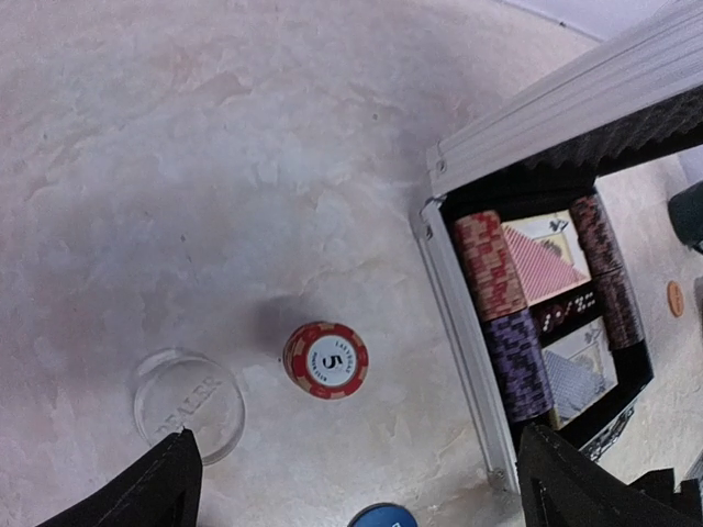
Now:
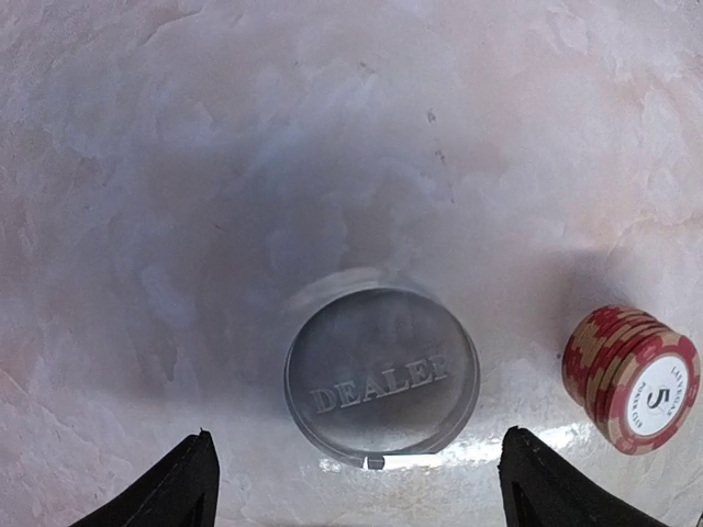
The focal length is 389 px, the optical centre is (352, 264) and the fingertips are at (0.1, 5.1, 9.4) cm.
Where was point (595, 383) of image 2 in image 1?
[289, 361]
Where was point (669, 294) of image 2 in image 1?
[355, 312]
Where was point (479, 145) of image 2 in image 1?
[210, 249]
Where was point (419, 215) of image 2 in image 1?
[180, 292]
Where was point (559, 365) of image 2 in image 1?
[281, 365]
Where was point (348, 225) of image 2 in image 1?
[145, 302]
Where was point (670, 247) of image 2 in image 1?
[349, 284]
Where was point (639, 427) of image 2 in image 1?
[325, 380]
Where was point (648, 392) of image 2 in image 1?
[321, 358]
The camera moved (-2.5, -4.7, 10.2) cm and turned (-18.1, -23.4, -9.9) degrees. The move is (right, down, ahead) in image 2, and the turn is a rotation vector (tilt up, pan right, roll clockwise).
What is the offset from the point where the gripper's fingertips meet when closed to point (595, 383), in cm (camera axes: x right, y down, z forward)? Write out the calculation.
Same point in image 1: (289, 361)
Lens distortion: too large to triangulate
Depth by eye ≈ 9.5 cm
Right of the camera ≈ 7.1 cm
Down from the camera ≈ 3.5 cm
Offset = (right, down, depth) - fingertips = (7.1, 3.5, 9.5) - (0.1, 5.1, 9.4) = (7.0, -1.6, 0.1) cm
If I closed now, would that point be between the fingertips? no
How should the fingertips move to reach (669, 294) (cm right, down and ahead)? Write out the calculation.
Same point in image 1: (355, 312)
Lens distortion: too large to triangulate
Depth by eye ≈ 11.6 cm
Right of the camera ≈ 12.4 cm
Down from the camera ≈ 1.2 cm
Offset = (right, down, depth) - fingertips = (12.4, 1.2, 11.6) - (0.1, 5.1, 9.4) = (12.3, -3.9, 2.2) cm
If I closed now, would that point be between the fingertips? no
